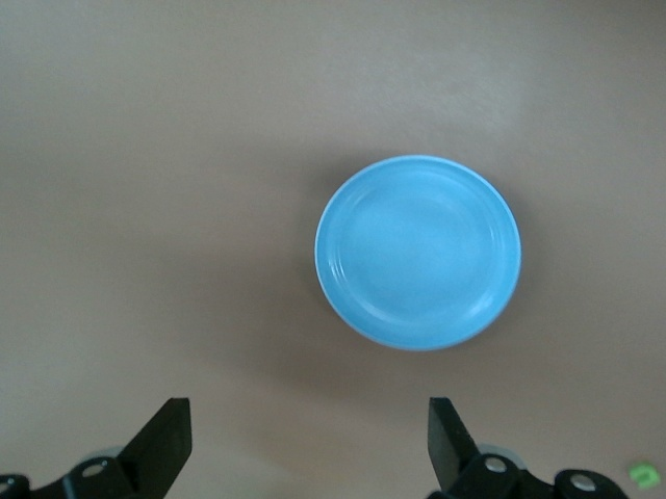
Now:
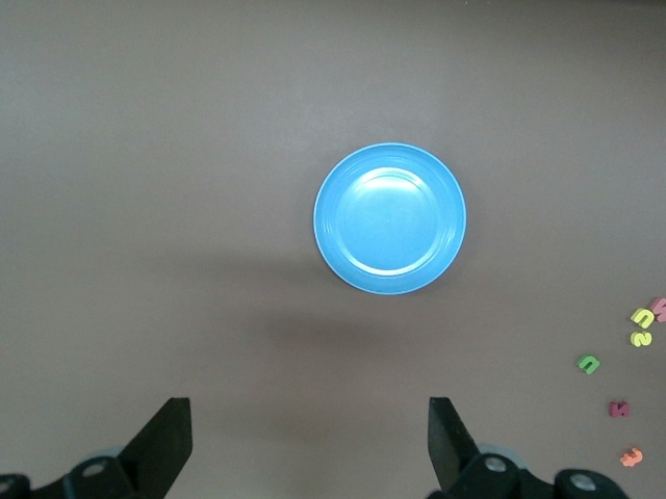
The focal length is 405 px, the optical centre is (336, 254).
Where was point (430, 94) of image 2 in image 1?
[507, 88]
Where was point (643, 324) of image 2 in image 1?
out of view
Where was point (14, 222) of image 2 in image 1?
out of view
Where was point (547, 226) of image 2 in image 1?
[635, 298]
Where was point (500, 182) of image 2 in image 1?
[581, 228]
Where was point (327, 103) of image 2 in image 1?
[358, 82]
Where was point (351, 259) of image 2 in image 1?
[357, 290]
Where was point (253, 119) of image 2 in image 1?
[258, 91]
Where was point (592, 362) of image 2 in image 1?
[649, 474]
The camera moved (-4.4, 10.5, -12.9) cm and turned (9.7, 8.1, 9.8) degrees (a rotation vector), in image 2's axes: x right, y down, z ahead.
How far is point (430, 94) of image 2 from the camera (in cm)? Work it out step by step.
In image 1: (507, 88)
Lens distortion: small
With the camera's turn undone = (507, 88) rotated by (-9.7, -8.1, -9.8) degrees = (414, 149)
Shift in y = 149 - 94 = 55 px
Pixels from centre = 149 - 254 = -105 px
Depth = (focal length * move down - pixels from centre * move ahead) / shift = (405 * 10.5 - (-105) * (-12.9)) / 55 = (4252.5 - 1354.5) / 55 = 2898 / 55 = 52.7 cm
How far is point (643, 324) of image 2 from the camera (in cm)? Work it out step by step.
In image 1: out of view, so can't triangulate
Estimated depth ~ 56.5 cm
